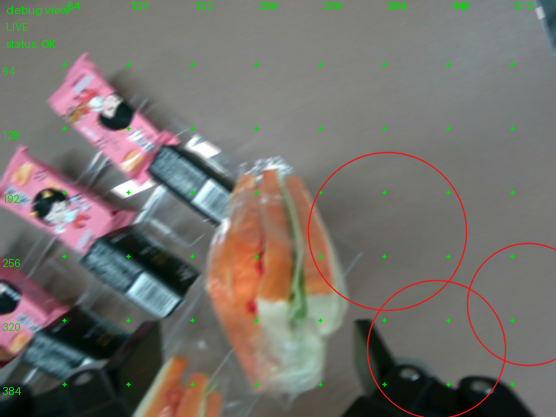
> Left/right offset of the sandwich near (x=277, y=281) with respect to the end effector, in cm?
0.8 cm right
